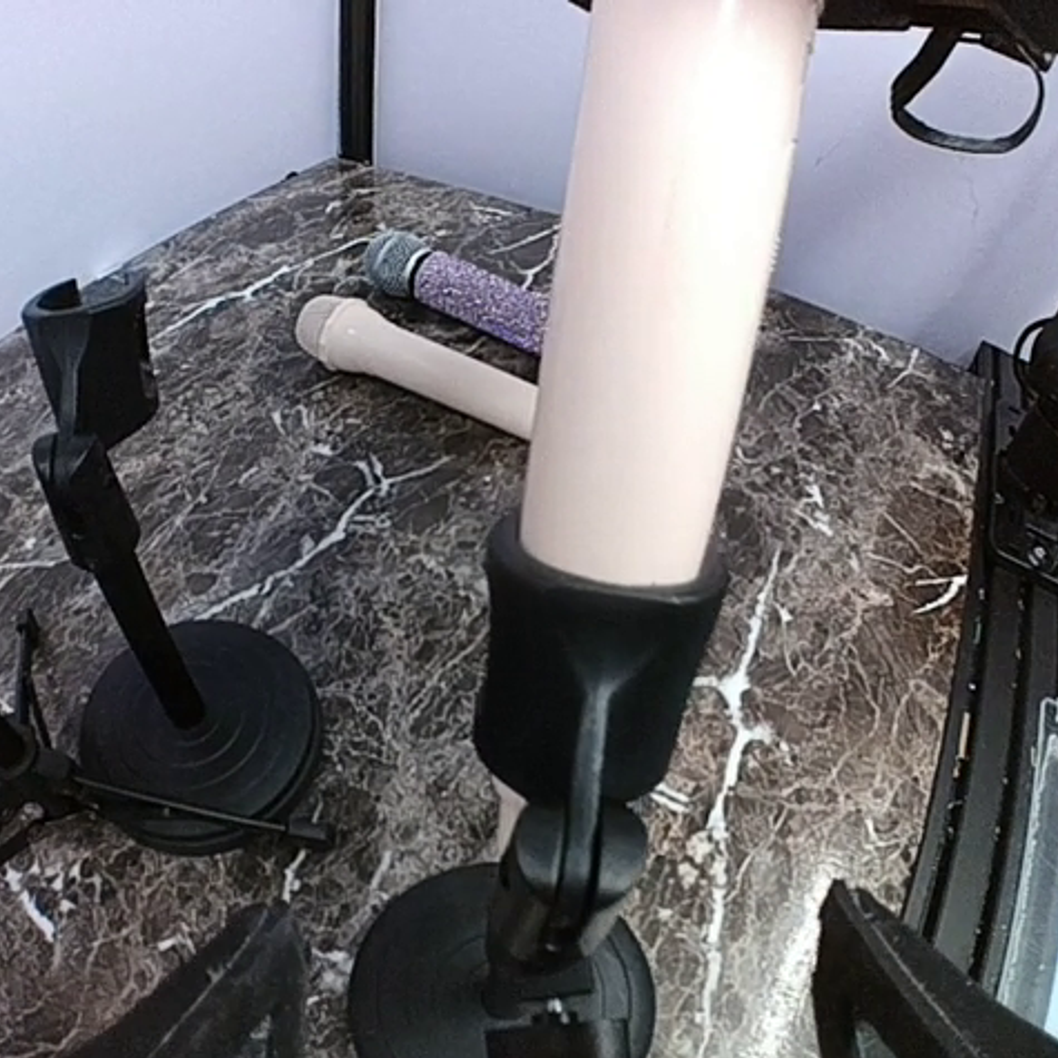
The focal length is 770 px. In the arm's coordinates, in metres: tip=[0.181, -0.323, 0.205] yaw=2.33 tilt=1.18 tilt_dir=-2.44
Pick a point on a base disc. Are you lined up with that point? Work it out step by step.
Base disc: at (419, 967)
Going straight down, the gripper lands at: (528, 1000)
Gap right in the image ≈ -0.029 m
Gap up in the image ≈ 0.030 m
Image right, in the arm's axes = (cos(yaw), sin(yaw)) = (cos(2.33), sin(2.33)) = (-0.688, 0.725)
Image up, in the arm's axes = (-sin(yaw), cos(yaw)) = (-0.725, -0.688)
Move = gap right × image right + gap up × image up = -0.029 × (-0.688, 0.725) + 0.030 × (-0.725, -0.688) = (-0.002, -0.042) m
New position = tip + move = (0.181, -0.323) + (-0.002, -0.042) = (0.179, -0.365) m
Length of the move = √((-0.002)² + (-0.042)²) = 0.042 m
Lined up (within 0.02 m)? 0.042 ≥ 0.02, so no
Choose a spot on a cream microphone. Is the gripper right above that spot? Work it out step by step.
Cream microphone: at (341, 332)
Going straight down, the gripper lands at: (528, 1000)
Gap right in the image ≈ -0.112 m
Gap up in the image ≈ 0.385 m
Image right, in the arm's axes = (cos(yaw), sin(yaw)) = (cos(2.33), sin(2.33)) = (-0.688, 0.725)
Image up, in the arm's axes = (-sin(yaw), cos(yaw)) = (-0.725, -0.688)
Move = gap right × image right + gap up × image up = -0.112 × (-0.688, 0.725) + 0.385 × (-0.725, -0.688) = (-0.202, -0.346) m
New position = tip + move = (0.181, -0.323) + (-0.202, -0.346) = (-0.021, -0.669) m
Length of the move = √((-0.202)² + (-0.346)²) = 0.401 m
Lined up (within 0.02 m)? 0.401 ≥ 0.02, so no
